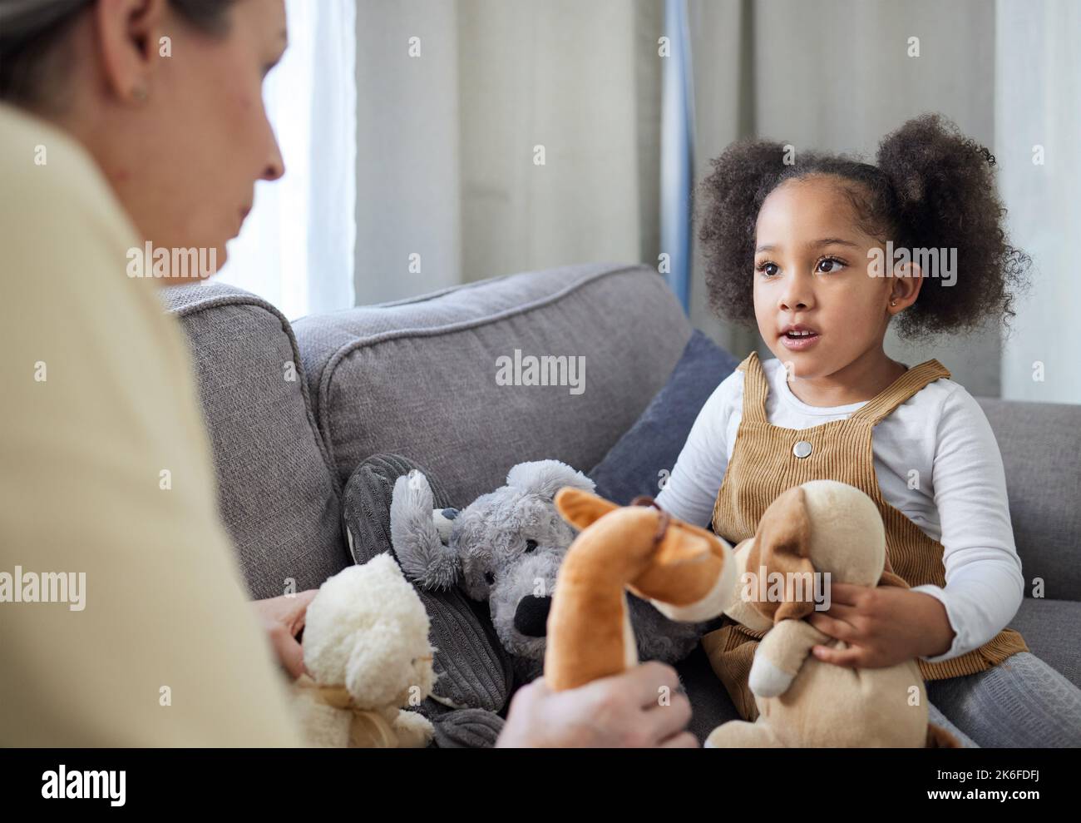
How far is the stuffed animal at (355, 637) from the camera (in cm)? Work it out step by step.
Endpoints: (381, 553), (380, 747)
Actual span ≈ 16.1 cm
Span in pixels = √((381 − 380)² + (747 − 553)²) = 194 px
Focal length ≈ 940 px
Distance from the camera = focal length × actual span ÷ span in pixels = 940 × 16.1 ÷ 194 = 78.0 cm
